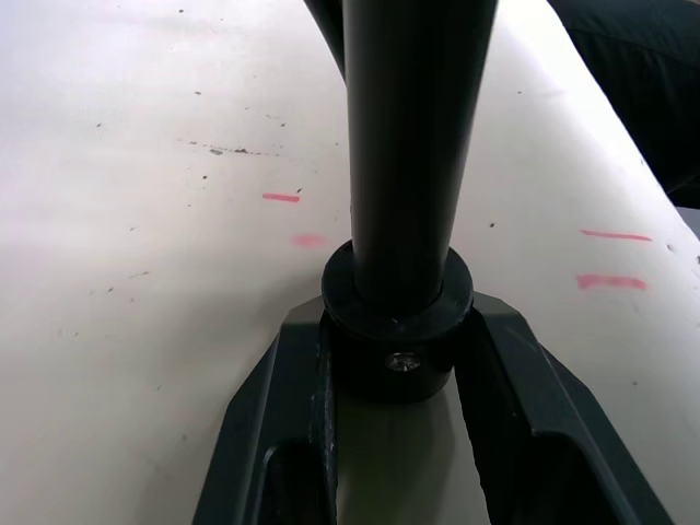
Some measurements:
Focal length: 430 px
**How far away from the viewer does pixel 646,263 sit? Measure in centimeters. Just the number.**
12.4

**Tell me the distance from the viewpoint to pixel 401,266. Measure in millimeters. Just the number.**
67

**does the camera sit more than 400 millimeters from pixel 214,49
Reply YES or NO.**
NO

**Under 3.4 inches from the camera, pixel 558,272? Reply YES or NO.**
NO

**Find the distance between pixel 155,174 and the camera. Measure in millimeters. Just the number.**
134

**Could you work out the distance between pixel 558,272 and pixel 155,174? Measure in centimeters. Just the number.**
12.4

